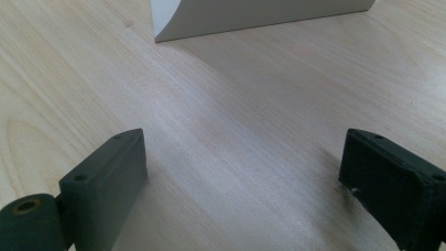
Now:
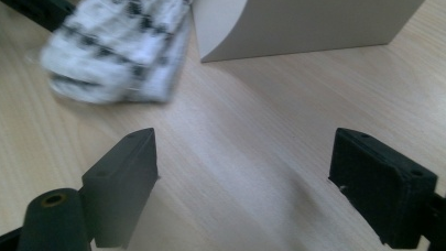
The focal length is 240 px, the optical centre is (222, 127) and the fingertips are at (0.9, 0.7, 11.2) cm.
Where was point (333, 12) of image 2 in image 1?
out of view
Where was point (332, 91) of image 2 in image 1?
[306, 66]
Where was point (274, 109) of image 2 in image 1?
[239, 90]
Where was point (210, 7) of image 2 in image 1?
out of view
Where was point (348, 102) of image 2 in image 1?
[325, 77]
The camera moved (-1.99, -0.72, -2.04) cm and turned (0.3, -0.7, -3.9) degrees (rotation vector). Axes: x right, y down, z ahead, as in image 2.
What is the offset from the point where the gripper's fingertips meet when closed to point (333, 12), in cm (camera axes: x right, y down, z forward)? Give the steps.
In image 1: out of view, so can't triangulate
Depth by eye ≈ 14.1 cm
Right of the camera = (x - centre x) × depth / focal length = (333 - 222) × 14.1 / 240 = 6.5 cm
Down from the camera = (y - centre y) × depth / focal length = (12 - 127) × 14.1 / 240 = -6.8 cm
Offset = (right, down, depth) - fingertips = (6.5, -6.8, 14.1) - (0.9, 0.7, 11.2) = (5.6, -7.5, 2.9) cm
Between the fingers? no
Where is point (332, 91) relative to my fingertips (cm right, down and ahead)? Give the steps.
In image 1: (306, 66)
Lens distortion: small
Without the rotation = (306, 66) rotated by (-0.3, 0.7, 3.9) degrees = (313, 73)
Shift in x = 313 - 332 = -19 px
Pixels from centre = 313 - 222 = 91 px
Depth = (focal length × move right - pixels from centre × move ahead) / shift = (240 × (-1.99) - 91 × (-2.04)) / (-19) = (-477.6 - (-185.64)) / (-19) = -291.96 / (-19) = 15.4 cm
Right of the camera = (x - centre x) × depth / focal length = (332 - 222) × 15.4 / 240 = 7.1 cm
Down from the camera = (y - centre y) × depth / focal length = (91 - 127) × 15.4 / 240 = -2.3 cm
Offset = (right, down, depth) - fingertips = (7.1, -2.3, 15.4) - (0.9, 0.7, 11.2) = (6.2, -3.0, 4.2) cm
Between the fingers? no
